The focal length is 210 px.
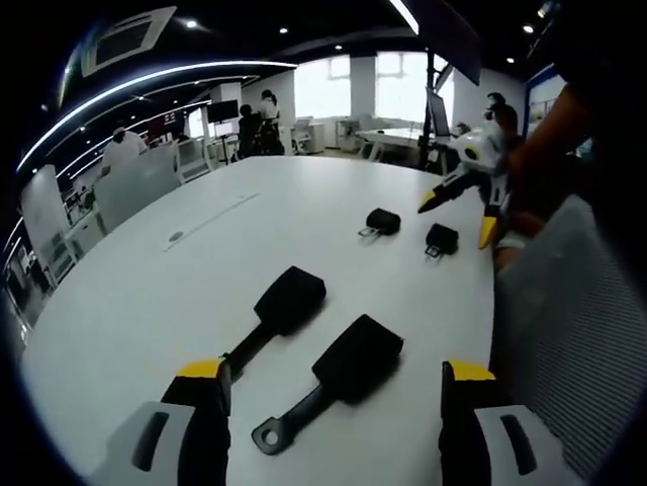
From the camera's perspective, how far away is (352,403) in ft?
0.508

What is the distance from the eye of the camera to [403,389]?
0.527ft

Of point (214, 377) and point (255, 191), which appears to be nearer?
point (214, 377)

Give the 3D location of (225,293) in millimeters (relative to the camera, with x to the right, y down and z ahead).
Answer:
(-147, 46, 263)

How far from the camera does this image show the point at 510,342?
0.180m

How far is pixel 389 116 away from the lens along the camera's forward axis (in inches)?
139.22

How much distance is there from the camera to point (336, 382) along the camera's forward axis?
152 mm

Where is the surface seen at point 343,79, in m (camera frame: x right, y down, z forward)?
(0.203, -3.933, 3.461)

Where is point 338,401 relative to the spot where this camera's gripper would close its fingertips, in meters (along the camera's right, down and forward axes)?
(0.000, 0.065, 0.041)

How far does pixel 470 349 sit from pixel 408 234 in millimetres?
221

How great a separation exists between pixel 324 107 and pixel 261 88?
2.308 metres

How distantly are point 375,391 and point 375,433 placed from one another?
0.041 m

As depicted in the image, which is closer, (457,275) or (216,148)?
(457,275)

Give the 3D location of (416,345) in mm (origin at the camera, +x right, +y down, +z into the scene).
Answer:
(84, 88, 195)

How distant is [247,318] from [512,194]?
0.431 m

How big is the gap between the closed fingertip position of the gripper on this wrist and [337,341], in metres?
0.064

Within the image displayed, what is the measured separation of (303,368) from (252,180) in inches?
25.40

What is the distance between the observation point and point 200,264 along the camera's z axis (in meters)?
0.314

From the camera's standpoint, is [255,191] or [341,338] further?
[255,191]

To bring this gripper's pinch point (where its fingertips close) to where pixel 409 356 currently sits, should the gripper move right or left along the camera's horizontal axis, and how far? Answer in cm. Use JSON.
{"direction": "right", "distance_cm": 7.1}

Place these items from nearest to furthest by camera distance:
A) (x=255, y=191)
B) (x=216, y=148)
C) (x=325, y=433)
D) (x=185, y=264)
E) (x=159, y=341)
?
1. (x=325, y=433)
2. (x=159, y=341)
3. (x=185, y=264)
4. (x=255, y=191)
5. (x=216, y=148)

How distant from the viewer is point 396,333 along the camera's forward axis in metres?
0.209

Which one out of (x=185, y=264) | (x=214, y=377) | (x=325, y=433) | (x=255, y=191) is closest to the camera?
(x=214, y=377)

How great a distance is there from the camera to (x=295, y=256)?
31.8 centimetres

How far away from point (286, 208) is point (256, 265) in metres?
0.193

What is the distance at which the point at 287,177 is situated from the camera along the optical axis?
641 mm

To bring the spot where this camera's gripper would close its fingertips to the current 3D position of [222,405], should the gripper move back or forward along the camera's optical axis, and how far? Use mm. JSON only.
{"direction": "back", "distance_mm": 54}
